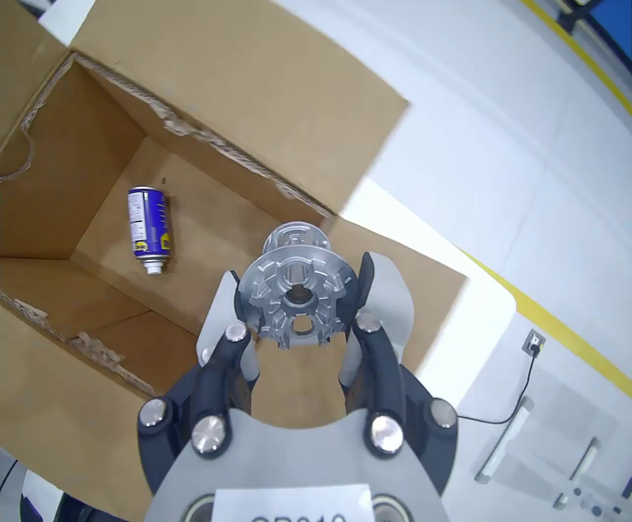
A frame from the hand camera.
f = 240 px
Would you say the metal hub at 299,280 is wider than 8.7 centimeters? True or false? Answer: False
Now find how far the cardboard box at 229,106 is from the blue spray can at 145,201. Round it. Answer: Approximately 19 centimeters
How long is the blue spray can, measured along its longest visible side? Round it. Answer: Approximately 12 centimeters
